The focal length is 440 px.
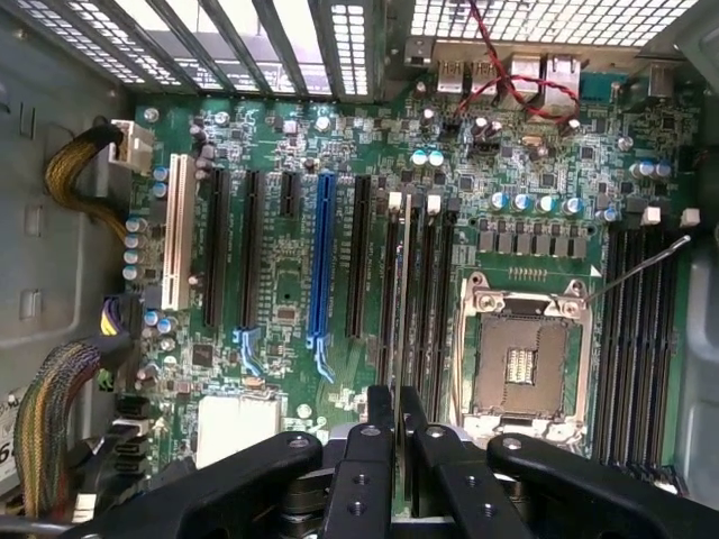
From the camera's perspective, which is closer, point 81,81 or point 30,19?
point 30,19

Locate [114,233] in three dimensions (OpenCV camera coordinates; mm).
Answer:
(-141, -24, 252)

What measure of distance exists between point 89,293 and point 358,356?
15.1 centimetres

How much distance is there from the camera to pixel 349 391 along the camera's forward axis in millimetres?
254

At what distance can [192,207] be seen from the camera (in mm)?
251

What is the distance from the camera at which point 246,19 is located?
0.564 ft

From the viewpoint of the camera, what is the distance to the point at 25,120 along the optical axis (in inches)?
7.40

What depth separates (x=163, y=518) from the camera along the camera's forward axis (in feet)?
0.245

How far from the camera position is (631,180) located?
0.247 metres

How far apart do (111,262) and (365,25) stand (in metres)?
0.188

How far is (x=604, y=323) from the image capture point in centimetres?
24.6

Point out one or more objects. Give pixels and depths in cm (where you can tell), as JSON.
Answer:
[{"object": "ram", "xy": [402, 303]}, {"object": "processor socket", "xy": [519, 365], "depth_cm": 25.0}]

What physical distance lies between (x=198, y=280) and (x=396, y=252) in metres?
0.112

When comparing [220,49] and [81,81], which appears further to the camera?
[81,81]

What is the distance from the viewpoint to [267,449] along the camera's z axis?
100 mm

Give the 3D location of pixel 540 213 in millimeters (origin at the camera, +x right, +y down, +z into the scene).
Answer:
(103, -34, 248)

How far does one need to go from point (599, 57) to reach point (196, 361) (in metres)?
0.270
